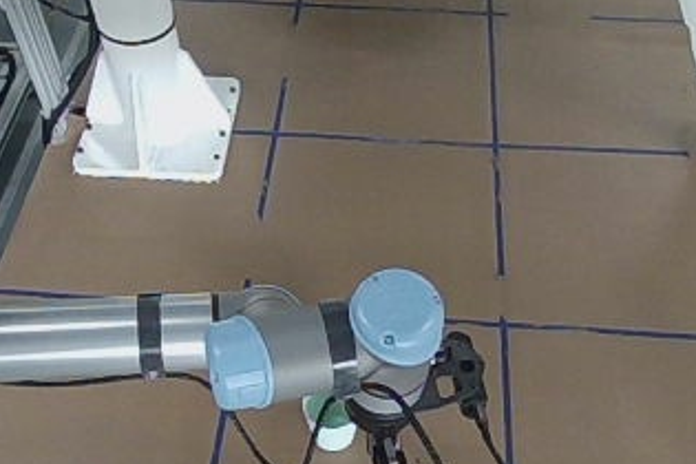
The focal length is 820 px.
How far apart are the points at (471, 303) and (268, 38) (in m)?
0.759
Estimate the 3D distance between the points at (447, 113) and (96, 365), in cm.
97.6
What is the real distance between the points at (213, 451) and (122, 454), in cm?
12.3
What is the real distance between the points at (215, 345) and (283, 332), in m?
0.055
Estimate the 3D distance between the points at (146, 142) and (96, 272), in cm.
24.8
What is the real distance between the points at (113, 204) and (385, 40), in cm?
65.7
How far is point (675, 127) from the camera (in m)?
1.499
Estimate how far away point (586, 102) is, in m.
1.534
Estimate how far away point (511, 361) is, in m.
1.202
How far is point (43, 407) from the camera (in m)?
1.153
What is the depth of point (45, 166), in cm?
142.5
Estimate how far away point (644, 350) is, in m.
1.214
